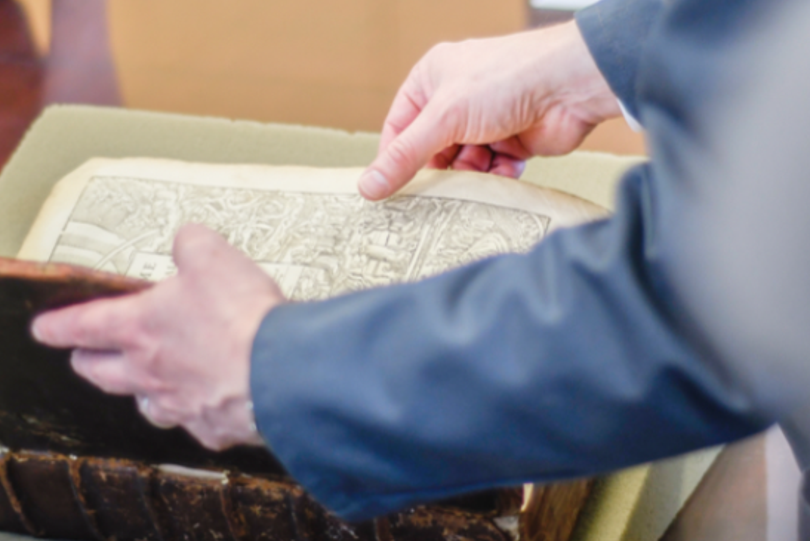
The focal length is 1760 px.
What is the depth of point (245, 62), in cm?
152.1
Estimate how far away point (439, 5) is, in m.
1.61
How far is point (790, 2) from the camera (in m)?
0.75
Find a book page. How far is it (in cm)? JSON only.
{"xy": [290, 221], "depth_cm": 106.0}
